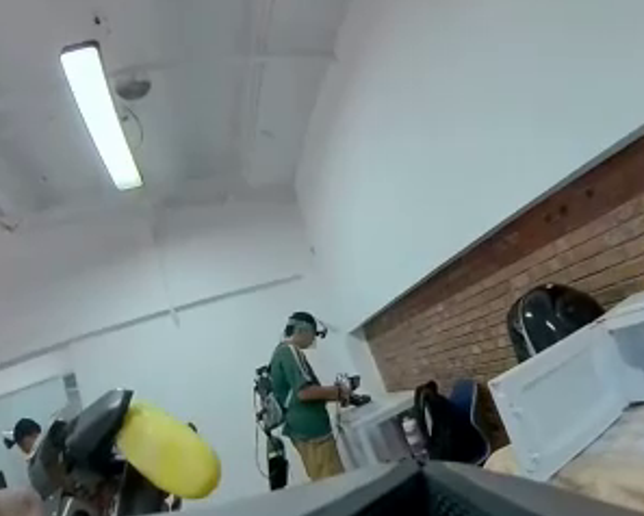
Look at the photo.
[INFO] more remote of the spot at (x=488, y=118) and the spot at (x=241, y=469): The spot at (x=241, y=469)
[INFO] more remote of the spot at (x=551, y=22) and the spot at (x=183, y=321): The spot at (x=183, y=321)
[INFO] more remote of the spot at (x=339, y=321) and the spot at (x=339, y=139): The spot at (x=339, y=321)
[INFO] lens-to-spot at (x=239, y=252) distance: 3.31 m
[INFO] distance the spot at (x=239, y=252) to the spot at (x=551, y=22): 3.04 m
[INFO] the spot at (x=183, y=321)–the spot at (x=488, y=118) distance: 2.87 m
